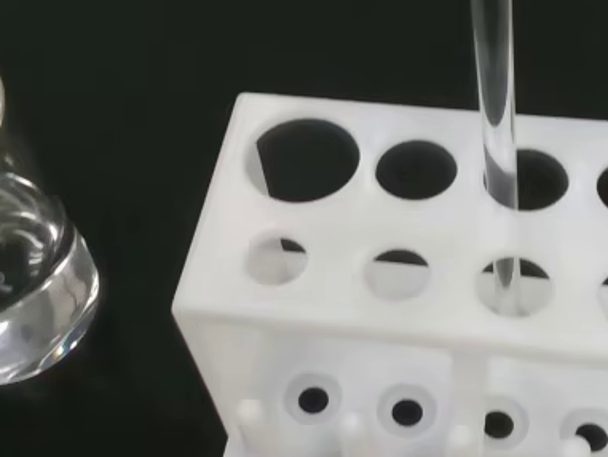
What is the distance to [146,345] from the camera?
1.098 feet

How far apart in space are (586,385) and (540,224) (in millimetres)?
86

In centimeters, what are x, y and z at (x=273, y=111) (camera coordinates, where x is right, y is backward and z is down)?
(-0.8, -27.0, -3.2)

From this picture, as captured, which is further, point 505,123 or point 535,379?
point 535,379

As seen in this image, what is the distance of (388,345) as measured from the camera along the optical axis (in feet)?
1.039

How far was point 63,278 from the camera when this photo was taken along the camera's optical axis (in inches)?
12.58

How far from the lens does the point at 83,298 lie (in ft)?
1.094

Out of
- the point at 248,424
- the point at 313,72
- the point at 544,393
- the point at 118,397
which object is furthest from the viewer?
the point at 313,72

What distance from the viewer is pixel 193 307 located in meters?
0.236

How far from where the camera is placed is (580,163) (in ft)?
0.811

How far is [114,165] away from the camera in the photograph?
0.383 meters

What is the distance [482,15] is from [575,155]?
63 mm

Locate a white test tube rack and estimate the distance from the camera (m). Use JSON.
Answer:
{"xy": [529, 337], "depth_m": 0.219}

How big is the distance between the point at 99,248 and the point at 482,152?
6.48 inches

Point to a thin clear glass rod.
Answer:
[485, 47]

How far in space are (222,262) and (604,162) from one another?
3.94 inches

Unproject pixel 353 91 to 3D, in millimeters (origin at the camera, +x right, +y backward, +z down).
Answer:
(20, -391, -55)

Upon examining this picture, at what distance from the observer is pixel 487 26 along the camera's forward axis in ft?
0.670

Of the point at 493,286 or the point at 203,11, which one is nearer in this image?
the point at 493,286
